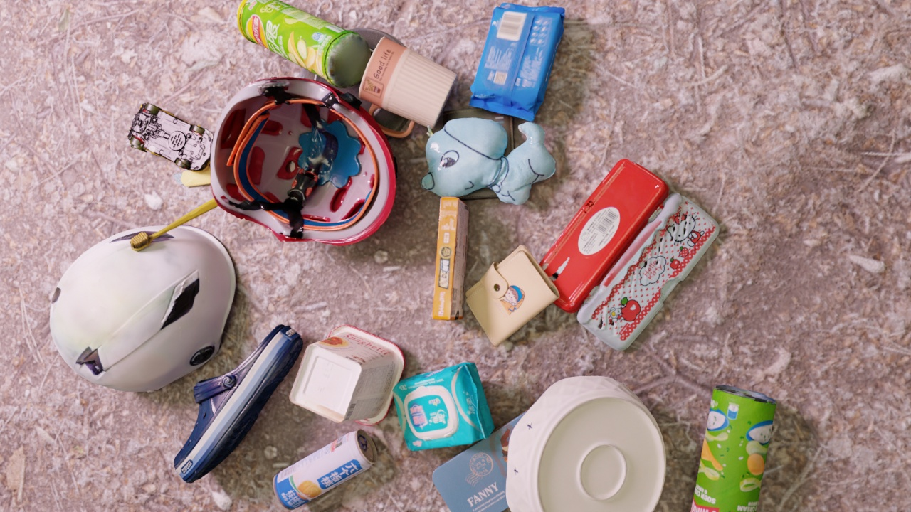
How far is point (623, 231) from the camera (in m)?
0.773
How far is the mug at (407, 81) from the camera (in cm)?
85.5
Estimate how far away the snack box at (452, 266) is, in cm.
83.5
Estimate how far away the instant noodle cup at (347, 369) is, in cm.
83.2
